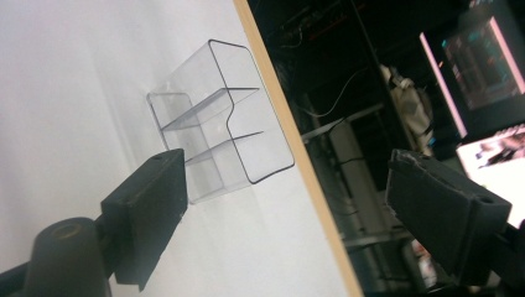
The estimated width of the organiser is 5 inches.
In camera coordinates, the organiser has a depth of 9 inches.
